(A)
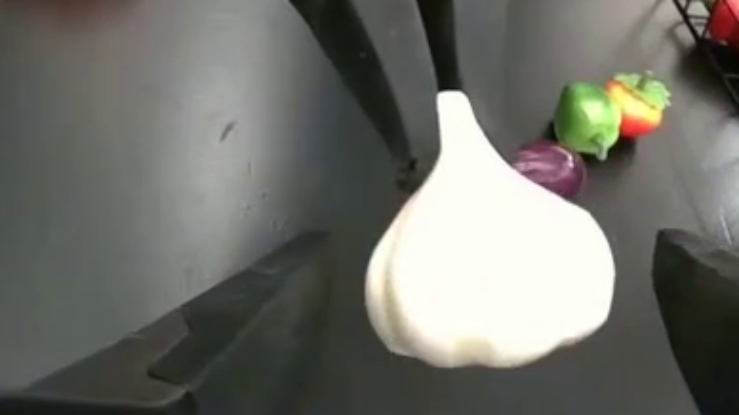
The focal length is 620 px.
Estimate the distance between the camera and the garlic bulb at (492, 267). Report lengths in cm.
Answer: 9.0 centimeters
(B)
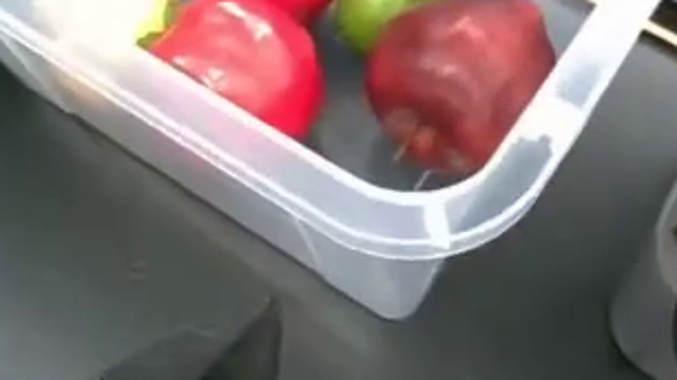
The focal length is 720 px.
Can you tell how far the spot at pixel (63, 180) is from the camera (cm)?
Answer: 32.4 centimeters
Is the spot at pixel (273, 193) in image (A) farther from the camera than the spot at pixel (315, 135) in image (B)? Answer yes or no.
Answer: no
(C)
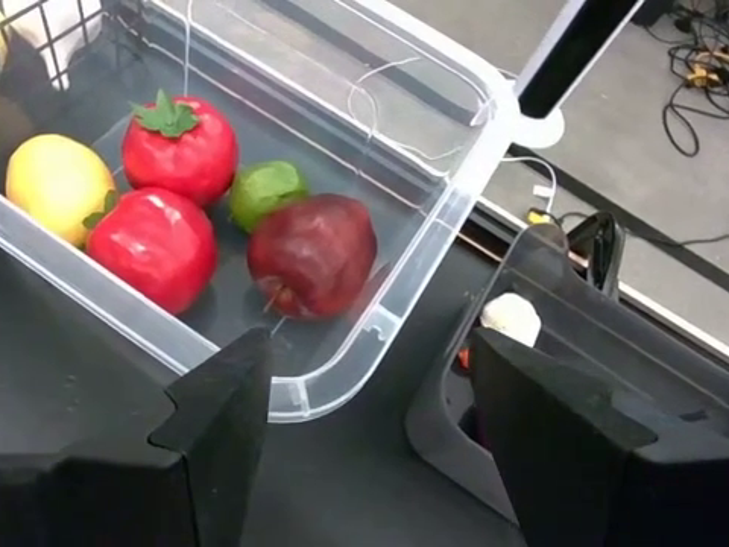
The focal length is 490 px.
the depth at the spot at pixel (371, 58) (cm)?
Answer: 24.7 centimeters
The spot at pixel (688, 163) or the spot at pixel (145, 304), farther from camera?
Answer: the spot at pixel (688, 163)
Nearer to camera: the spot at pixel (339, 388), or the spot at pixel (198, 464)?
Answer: the spot at pixel (198, 464)
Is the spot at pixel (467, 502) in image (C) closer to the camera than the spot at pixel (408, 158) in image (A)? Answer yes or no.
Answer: no
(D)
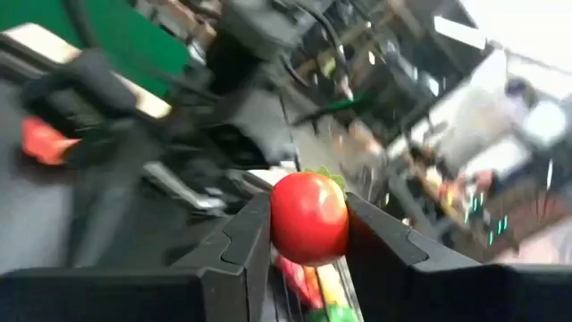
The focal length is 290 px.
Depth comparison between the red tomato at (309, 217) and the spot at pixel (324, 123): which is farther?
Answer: the spot at pixel (324, 123)
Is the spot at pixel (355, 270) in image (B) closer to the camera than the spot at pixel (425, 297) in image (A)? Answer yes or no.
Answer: no
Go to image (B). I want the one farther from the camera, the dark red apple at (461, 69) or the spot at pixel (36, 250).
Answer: the spot at pixel (36, 250)
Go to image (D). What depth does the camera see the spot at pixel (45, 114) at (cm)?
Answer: 17.0 centimeters
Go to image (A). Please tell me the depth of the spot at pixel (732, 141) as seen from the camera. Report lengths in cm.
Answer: 31.8 centimeters
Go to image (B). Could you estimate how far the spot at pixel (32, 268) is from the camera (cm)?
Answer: 30.7 centimeters
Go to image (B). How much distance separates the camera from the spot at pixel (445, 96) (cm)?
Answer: 26.3 centimeters
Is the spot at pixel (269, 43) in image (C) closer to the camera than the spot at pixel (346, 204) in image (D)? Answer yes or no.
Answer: no
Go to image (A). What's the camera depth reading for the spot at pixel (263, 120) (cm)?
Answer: 27.9 centimeters
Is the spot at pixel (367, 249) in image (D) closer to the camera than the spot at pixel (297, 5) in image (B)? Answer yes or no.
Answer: yes
